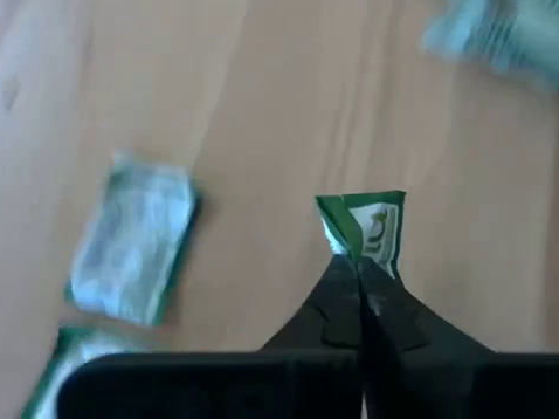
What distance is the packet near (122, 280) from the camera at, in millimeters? Approximately 130 millimeters.
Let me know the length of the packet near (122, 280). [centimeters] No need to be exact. Approximately 6 centimeters.
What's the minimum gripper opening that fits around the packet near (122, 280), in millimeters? Approximately 34 millimeters.
